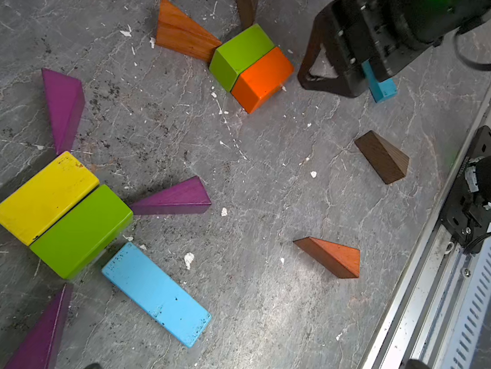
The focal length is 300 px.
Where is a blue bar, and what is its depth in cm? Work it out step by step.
Location: (131, 271)
Edges: (115, 256), (201, 331)
Size in pixels = √((201 − 115)² + (331 − 256)²) = 114 px
True size ≈ 8.4 cm
Depth = focal length × true size ÷ size in pixels = 300 × 8.4 ÷ 114 = 22.1 cm
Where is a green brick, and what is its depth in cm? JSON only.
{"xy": [75, 241], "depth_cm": 19.9}
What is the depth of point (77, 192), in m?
0.206
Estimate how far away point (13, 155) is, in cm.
22.2
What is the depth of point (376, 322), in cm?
31.5
